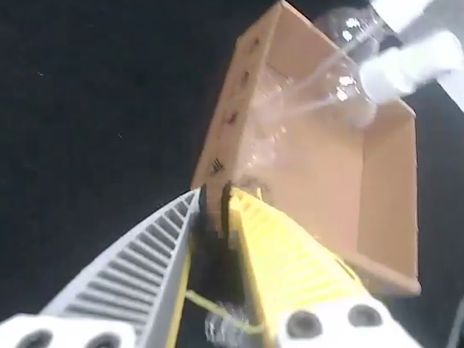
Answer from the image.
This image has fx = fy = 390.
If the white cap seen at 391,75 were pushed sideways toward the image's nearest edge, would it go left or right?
right
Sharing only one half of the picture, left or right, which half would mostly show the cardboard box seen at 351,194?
right
